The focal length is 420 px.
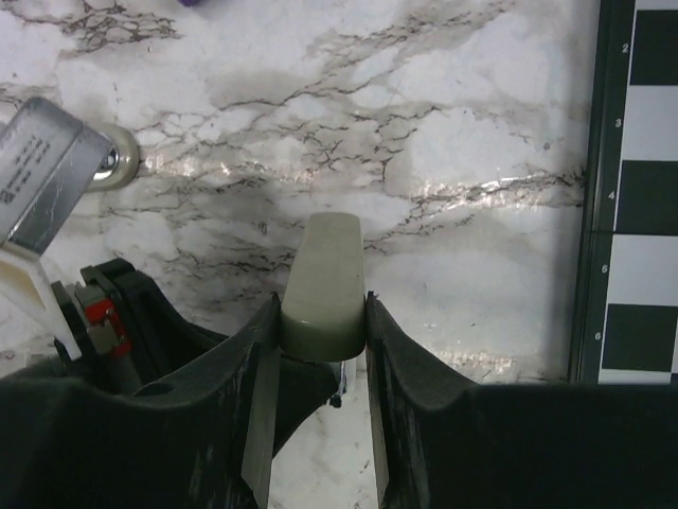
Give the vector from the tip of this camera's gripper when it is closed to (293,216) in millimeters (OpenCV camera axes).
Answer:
(-22, -43, 92)

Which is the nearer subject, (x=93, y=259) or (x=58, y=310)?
(x=58, y=310)

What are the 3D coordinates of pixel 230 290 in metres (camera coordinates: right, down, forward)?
(-0.066, 0.020, 0.248)

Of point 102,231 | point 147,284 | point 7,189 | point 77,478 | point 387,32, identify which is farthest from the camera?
point 102,231

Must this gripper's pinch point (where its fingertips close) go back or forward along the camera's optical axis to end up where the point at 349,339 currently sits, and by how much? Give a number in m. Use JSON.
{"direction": "back", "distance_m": 0.019}

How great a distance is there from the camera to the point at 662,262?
209 millimetres

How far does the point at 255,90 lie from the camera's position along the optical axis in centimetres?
23.4

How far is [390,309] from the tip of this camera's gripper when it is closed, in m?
0.10

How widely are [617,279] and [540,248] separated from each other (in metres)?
0.04

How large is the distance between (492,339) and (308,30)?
203mm

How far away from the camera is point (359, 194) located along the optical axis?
0.776 ft

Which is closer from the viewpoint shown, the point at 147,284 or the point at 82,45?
the point at 147,284

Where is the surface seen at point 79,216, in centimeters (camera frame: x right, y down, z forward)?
(-15.9, -2.4, 25.0)

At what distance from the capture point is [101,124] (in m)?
0.24

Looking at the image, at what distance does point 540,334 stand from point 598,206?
0.255 ft

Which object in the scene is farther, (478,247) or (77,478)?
(478,247)

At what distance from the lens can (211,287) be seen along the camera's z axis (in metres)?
0.25

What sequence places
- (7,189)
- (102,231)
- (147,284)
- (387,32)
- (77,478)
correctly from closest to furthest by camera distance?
(77,478), (7,189), (147,284), (387,32), (102,231)

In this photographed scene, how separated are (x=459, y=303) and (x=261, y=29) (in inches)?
7.52

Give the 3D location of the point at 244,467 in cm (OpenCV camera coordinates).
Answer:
(-2.1, 4.5, 8.9)

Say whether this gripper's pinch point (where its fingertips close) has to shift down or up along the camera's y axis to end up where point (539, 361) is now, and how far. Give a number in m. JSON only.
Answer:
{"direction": "down", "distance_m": 0.041}

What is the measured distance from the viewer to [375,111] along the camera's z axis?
0.23 metres

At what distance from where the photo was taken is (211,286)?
0.816ft

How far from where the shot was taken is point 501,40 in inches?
8.76

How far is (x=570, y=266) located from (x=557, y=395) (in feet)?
0.75

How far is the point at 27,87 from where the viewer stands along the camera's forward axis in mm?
243
